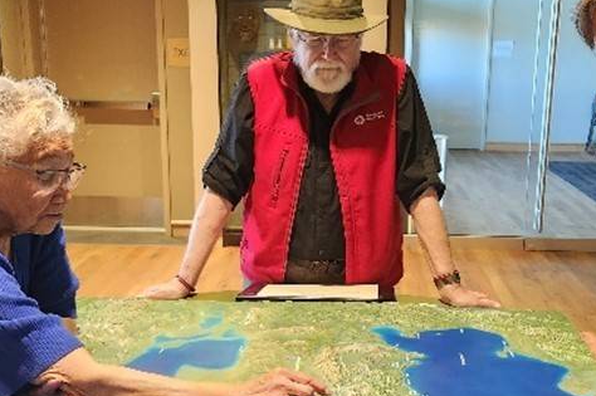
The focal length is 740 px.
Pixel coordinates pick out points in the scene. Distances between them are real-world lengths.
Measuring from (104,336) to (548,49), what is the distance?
407 cm

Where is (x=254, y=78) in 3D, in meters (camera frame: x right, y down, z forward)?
(-0.12, -0.33, 2.06)

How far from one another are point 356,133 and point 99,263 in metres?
3.09

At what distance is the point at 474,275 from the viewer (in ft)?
14.5

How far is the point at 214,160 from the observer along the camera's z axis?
205 cm

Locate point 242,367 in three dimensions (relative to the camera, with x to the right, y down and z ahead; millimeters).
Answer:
(-102, 314, 1374)

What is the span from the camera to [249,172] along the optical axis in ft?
6.75

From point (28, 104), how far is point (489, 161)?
6.10 meters

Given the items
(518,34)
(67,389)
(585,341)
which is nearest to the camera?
(67,389)

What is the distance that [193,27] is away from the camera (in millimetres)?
4719

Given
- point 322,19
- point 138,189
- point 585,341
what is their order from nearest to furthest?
1. point 585,341
2. point 322,19
3. point 138,189

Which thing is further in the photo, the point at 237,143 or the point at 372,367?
the point at 237,143

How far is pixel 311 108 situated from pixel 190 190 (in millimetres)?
3405

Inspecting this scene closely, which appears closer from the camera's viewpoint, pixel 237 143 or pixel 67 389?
pixel 67 389

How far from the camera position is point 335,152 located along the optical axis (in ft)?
6.48

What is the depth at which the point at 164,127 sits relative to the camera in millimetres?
5235

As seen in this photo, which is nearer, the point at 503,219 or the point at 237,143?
the point at 237,143

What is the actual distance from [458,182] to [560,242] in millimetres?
1601

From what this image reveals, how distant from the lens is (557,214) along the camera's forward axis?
5350 mm

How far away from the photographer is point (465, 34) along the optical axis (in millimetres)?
6766

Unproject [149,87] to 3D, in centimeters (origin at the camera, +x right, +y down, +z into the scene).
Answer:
(-105, -78, 532)

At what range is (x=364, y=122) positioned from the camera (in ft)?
6.58

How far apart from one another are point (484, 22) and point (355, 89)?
16.8 feet
